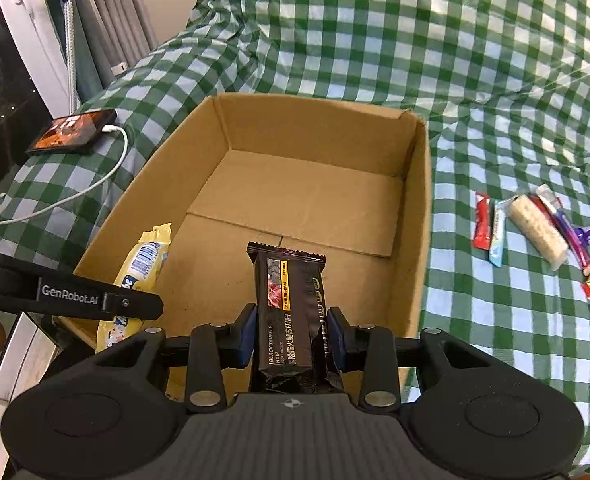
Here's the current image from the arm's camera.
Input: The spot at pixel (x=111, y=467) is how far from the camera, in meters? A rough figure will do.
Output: 0.03
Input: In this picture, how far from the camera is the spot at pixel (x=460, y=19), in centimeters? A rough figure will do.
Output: 38
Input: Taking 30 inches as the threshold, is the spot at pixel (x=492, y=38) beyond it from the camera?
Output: No
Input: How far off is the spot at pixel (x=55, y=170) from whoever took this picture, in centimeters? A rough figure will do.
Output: 27
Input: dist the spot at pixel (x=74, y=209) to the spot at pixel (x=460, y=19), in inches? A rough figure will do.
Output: 27
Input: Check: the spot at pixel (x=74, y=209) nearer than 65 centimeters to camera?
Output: Yes
